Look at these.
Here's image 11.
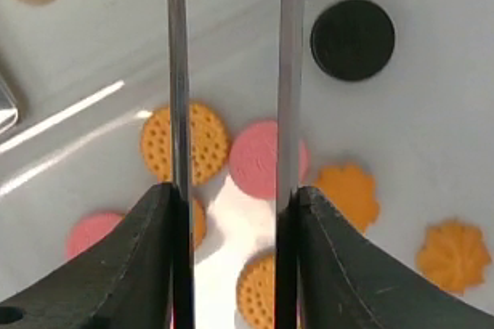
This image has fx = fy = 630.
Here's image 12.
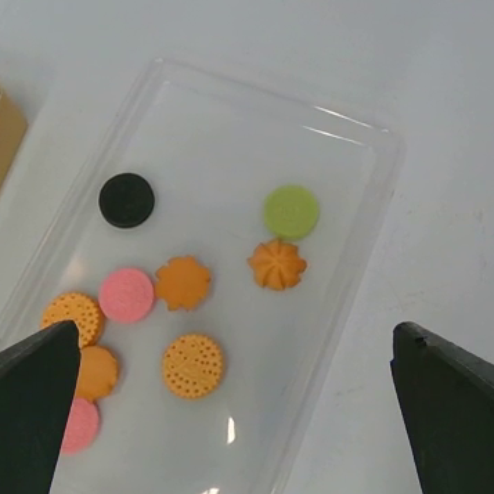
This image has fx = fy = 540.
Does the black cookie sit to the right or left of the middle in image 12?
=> Left.
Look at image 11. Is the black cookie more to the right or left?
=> Right.
